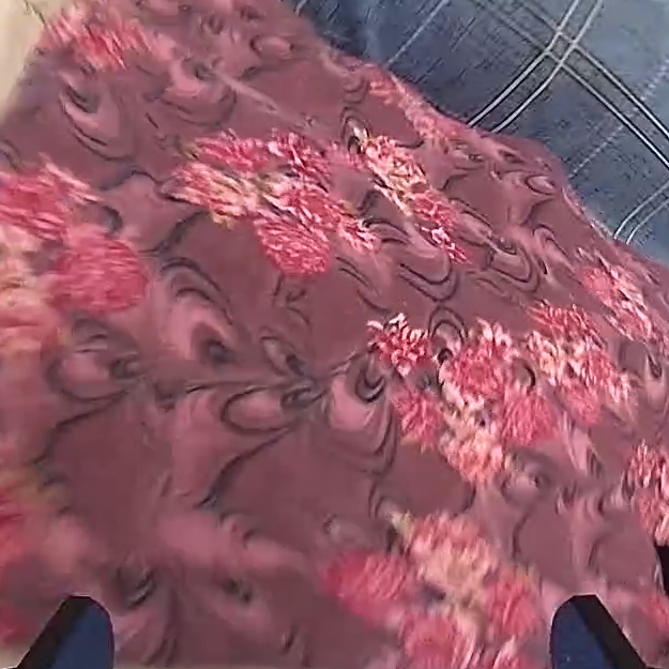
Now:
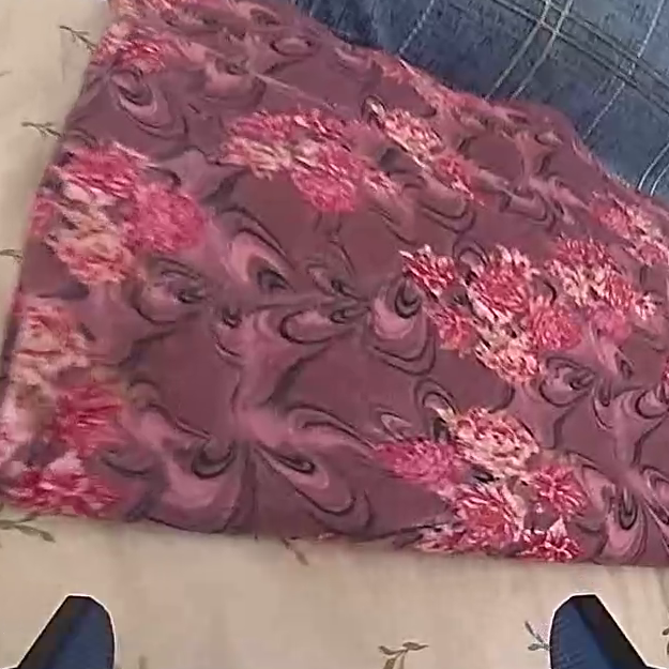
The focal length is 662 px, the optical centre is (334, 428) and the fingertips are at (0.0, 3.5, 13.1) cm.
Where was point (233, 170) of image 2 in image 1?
[187, 210]
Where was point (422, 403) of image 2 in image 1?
[376, 509]
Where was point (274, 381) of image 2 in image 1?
[210, 480]
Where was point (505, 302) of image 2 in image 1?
[479, 386]
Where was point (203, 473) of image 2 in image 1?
[122, 603]
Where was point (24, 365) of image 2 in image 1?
out of view
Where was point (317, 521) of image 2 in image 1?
[248, 657]
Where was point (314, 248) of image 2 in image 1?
[271, 316]
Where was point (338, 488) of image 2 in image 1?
[275, 623]
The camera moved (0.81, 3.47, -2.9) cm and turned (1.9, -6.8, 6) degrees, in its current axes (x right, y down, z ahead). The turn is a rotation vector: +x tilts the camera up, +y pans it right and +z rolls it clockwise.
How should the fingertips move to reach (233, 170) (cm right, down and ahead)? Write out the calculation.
Match in image 1: (187, 210)
Lens distortion: too large to triangulate
Depth by eye ≈ 20.2 cm
Right of the camera ≈ -3.3 cm
Down from the camera ≈ -8.4 cm
Offset = (right, down, depth) - fingertips = (-3.3, -8.4, 20.2) - (0.0, 3.5, 13.1) = (-3.3, -11.9, 7.1) cm
Between the fingers? no
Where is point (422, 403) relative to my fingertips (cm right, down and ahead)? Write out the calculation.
Match in image 1: (376, 509)
Lens distortion: small
Corrected for the turn = (376, 509) rotated by (-1.9, 6.8, -6) degrees = (466, 524)
Disparity in y = 524 - 403 = 121 px
Pixels from centre = 524 - 428 = 96 px
Depth = (focal length × move down - pixels from centre × move ahead) / disparity = (662 × 3.47 - 96 × (-2.9)) / 121 = (2297.14 - (-278.4)) / 121 = 2575.54 / 121 = 21.3 cm
Right of the camera = (x - centre x) × depth / focal length = (422 - 334) × 21.3 / 662 = 2.8 cm
Down from the camera = (y - centre y) × depth / focal length = (403 - 428) × 21.3 / 662 = -0.8 cm
Offset = (right, down, depth) - fingertips = (2.8, -0.8, 21.3) - (0.0, 3.5, 13.1) = (2.8, -4.3, 8.2) cm
Between the fingers? no
